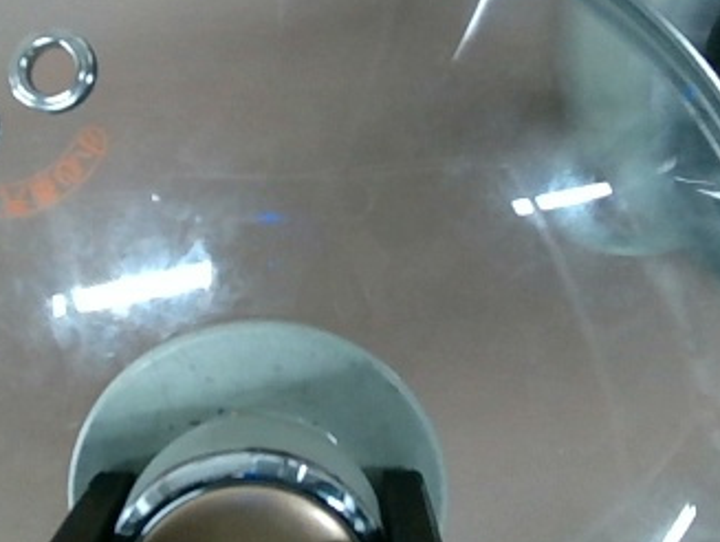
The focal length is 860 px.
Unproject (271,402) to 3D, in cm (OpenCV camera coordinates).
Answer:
(-1.7, 2.5, 16.4)

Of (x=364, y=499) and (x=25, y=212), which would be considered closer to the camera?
(x=364, y=499)

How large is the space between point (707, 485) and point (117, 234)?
153 millimetres

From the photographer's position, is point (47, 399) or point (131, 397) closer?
point (131, 397)

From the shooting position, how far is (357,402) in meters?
0.17

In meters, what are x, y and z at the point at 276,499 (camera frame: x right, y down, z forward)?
(-0.013, 0.036, 0.138)

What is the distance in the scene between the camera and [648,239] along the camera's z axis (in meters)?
0.22

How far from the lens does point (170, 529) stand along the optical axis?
13.7 centimetres

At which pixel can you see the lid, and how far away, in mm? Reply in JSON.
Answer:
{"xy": [256, 183], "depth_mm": 213}

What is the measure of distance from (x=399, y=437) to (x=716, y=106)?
10.4cm

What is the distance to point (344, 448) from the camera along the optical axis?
16.6 centimetres

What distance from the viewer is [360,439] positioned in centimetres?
16.6

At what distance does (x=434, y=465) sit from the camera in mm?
168

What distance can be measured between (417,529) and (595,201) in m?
0.11

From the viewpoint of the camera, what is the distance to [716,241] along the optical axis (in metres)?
0.21

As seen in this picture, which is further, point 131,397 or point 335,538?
point 131,397

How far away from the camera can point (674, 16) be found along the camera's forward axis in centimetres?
33.8
